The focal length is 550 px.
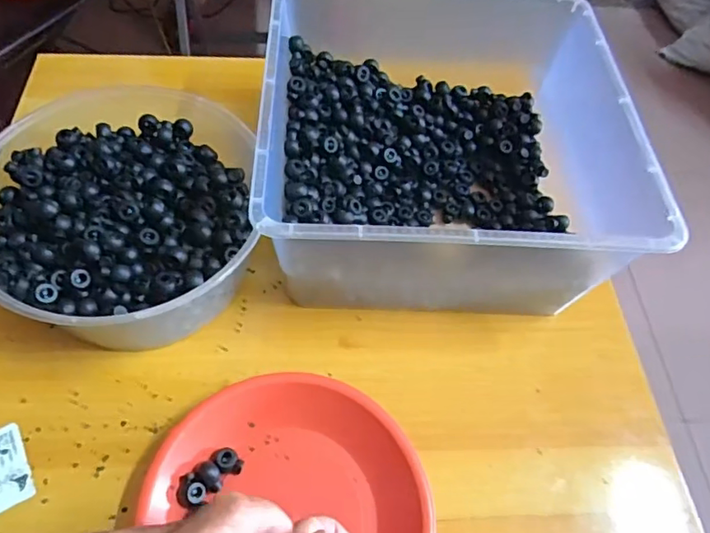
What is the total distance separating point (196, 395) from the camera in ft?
1.429

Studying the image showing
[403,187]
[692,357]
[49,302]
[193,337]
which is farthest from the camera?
[692,357]

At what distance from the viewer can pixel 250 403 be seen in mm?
420

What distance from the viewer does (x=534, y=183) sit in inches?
21.50

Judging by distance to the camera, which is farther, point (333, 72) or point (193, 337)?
point (333, 72)

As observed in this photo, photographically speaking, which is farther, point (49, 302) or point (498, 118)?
point (498, 118)

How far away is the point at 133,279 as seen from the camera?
40.8cm

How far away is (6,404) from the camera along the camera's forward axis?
41.9cm

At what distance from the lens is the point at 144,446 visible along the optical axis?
412 mm

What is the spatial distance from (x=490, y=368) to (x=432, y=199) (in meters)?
0.175

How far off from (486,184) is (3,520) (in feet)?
1.621

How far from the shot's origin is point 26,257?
15.47 inches

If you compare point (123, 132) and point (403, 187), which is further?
point (403, 187)

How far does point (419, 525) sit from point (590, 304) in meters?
0.257

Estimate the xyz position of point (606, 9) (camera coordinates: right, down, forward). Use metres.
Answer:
(0.650, -0.665, 1.449)

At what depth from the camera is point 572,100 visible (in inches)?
20.40

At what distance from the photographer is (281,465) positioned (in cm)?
41.3

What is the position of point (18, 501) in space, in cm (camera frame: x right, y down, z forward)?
(-23.8, 16.6, 38.5)

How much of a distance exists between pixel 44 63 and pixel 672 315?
1.327 meters

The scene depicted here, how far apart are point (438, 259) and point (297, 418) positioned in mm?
169

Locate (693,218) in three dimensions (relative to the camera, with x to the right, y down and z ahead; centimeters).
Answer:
(75.0, -10.6, 124.9)

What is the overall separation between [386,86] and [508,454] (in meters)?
0.359

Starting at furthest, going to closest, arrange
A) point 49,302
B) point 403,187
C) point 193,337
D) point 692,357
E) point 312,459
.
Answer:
point 692,357, point 403,187, point 193,337, point 312,459, point 49,302
